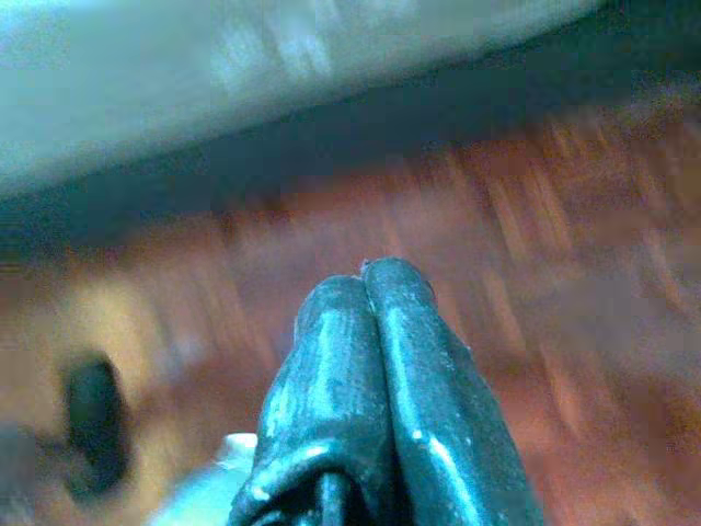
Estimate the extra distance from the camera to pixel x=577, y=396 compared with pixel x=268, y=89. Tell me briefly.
Estimated 0.195 meters.
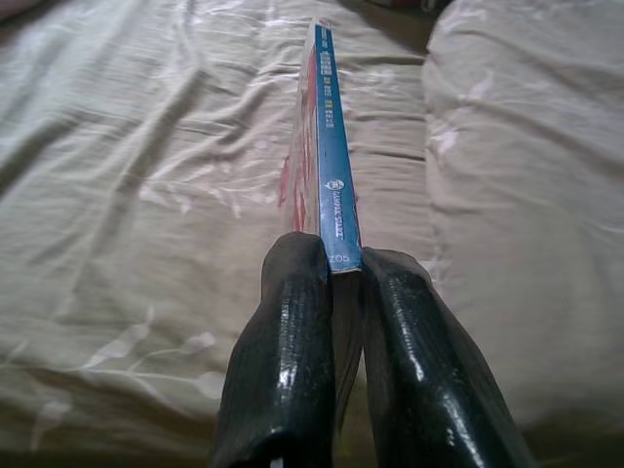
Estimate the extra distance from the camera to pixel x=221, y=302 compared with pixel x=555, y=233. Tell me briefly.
Estimated 0.063 meters.
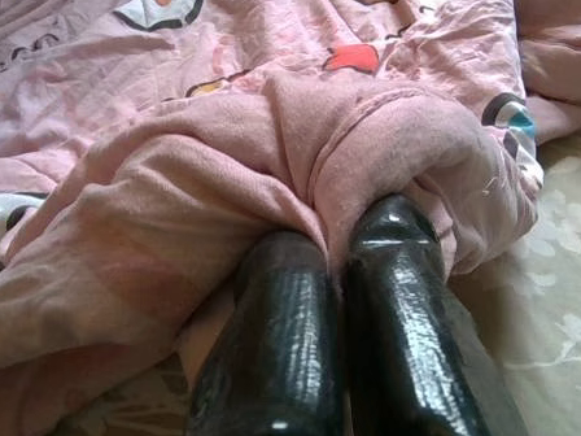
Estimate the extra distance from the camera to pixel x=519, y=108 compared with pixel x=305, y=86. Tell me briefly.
Estimated 0.268 meters.
